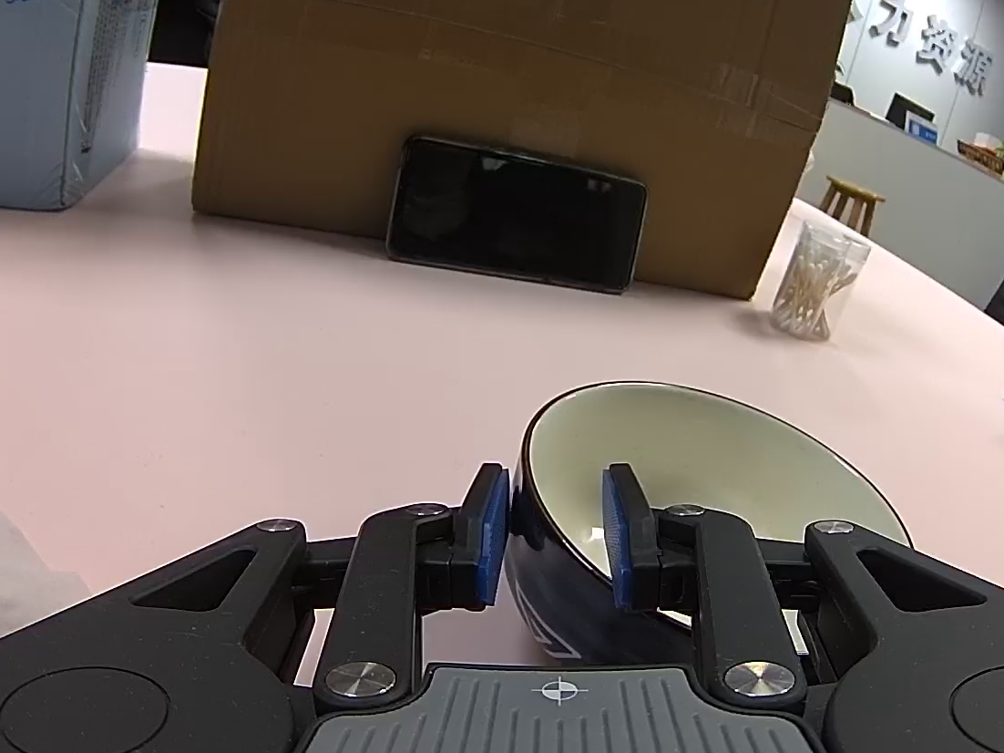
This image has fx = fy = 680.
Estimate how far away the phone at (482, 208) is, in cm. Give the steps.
True size: about 16.8 cm
Opposite edges: (394, 194), (641, 235)
Size in the image = sqrt((641 - 394)^2 + (235 - 194)^2) = 250 px
Depth = focal length * true size / size in the image = 680 * 16.8 / 250 = 45.7 cm
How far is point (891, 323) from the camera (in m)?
0.624
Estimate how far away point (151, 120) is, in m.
0.560
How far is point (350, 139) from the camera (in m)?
0.400
